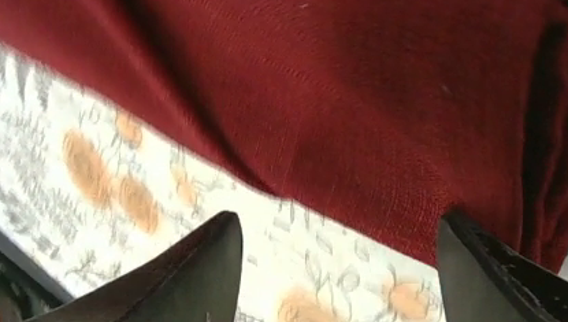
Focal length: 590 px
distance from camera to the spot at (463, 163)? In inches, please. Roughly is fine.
Roughly 5 inches from the viewpoint.

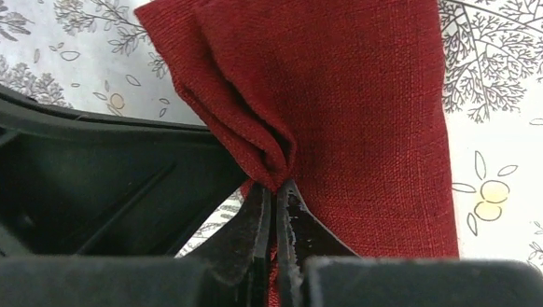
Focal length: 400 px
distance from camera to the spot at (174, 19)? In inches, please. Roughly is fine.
Roughly 5 inches from the viewpoint.

